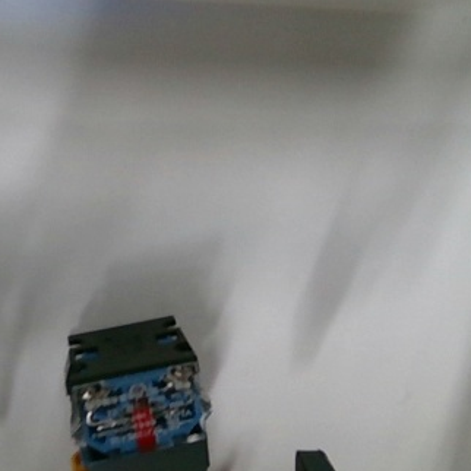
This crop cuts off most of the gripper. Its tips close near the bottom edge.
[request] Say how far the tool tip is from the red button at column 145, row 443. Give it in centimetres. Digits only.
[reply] 2.0
